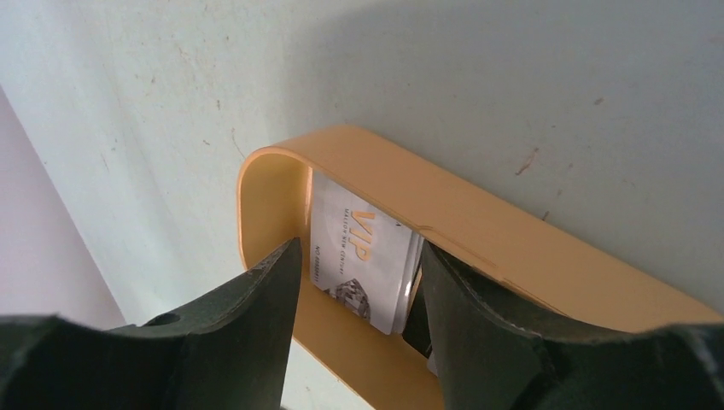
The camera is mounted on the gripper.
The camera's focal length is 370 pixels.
Out of the orange tray at x=478, y=224 and pixel x=56, y=310, which is closer in? Use a full sentence.
Answer: Checking the orange tray at x=478, y=224 against pixel x=56, y=310, the one with less depth is the orange tray at x=478, y=224.
Report the depth value at pixel x=326, y=149. Use a full sentence.
Answer: In camera coordinates, pixel x=326, y=149 has a depth of 134 mm.
How far would I have to move to get from the orange tray at x=478, y=224 to pixel x=56, y=310 in a straight line? Use a full sentence.
Answer: A straight line from the orange tray at x=478, y=224 to pixel x=56, y=310 would be 849 mm long.
How far does pixel x=393, y=143 lie from the point of view of this shot? Use a full sentence.
Answer: Looking through the camera, pixel x=393, y=143 is about 151 mm away.
